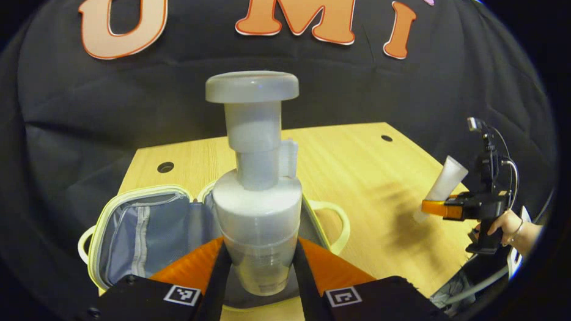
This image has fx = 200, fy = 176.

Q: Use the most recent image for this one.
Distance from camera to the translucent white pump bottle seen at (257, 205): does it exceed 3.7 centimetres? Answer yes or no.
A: Yes.
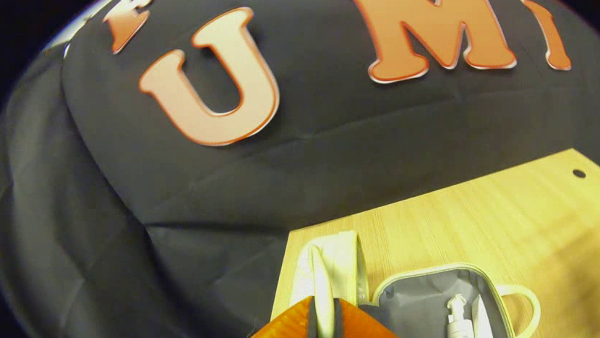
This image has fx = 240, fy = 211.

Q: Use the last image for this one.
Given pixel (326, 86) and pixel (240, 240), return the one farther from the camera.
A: Pixel (240, 240).
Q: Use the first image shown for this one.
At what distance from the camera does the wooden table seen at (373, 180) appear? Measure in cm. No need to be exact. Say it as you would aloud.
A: Fifty-four centimetres.
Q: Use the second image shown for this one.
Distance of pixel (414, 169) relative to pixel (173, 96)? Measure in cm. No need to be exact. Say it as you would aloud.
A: Sixty-four centimetres.
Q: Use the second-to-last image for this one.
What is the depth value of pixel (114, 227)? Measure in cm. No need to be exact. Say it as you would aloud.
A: Twenty-eight centimetres.
